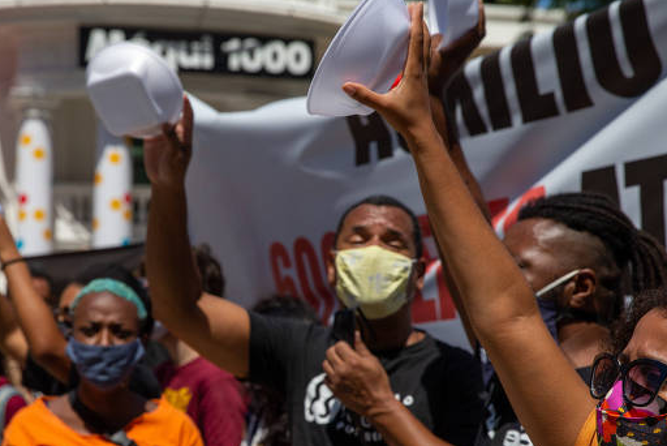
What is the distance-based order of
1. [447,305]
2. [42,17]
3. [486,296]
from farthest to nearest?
[42,17]
[447,305]
[486,296]

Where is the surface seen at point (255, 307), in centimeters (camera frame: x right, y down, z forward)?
(-32, 35, 503)

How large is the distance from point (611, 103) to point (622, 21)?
0.25 m

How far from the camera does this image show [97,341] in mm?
3893

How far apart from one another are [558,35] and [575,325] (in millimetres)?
1302

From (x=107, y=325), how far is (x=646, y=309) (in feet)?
7.34

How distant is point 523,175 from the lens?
4077 mm

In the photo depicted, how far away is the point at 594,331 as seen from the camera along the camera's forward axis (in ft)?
9.63

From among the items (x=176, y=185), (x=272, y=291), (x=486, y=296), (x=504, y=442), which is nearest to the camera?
(x=486, y=296)

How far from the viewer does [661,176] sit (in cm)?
356

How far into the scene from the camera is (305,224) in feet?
16.4

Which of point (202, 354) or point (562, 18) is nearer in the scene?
point (202, 354)

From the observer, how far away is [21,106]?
1776cm

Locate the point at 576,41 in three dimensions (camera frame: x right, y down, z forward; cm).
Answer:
(76, -57, 387)

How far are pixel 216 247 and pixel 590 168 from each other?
83.5 inches

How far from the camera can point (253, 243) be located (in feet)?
17.5

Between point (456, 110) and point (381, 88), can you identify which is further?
point (456, 110)

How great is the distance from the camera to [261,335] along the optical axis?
3464 millimetres

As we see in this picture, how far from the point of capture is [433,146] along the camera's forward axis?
2.10 meters

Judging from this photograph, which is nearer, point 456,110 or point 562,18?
point 456,110

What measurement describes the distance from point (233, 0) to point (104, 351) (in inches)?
552

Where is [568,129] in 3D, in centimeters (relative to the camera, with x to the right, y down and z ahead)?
(74, -29, 392)

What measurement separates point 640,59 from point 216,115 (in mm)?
1986
